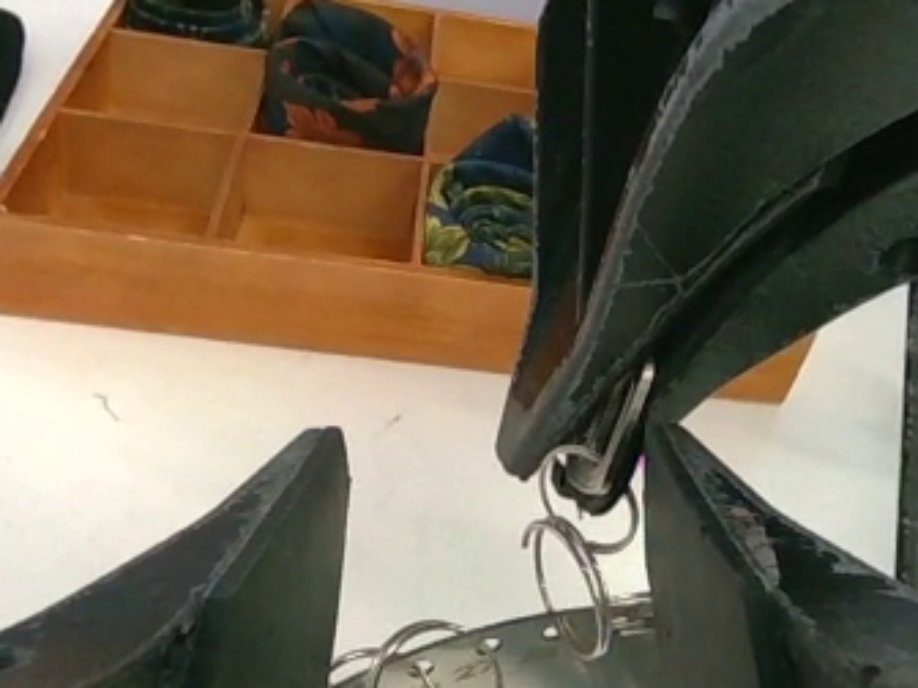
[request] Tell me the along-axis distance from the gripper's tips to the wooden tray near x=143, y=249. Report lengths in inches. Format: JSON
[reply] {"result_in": 8.1}
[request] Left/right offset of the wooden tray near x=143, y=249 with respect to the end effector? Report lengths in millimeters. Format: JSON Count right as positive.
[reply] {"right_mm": -139}
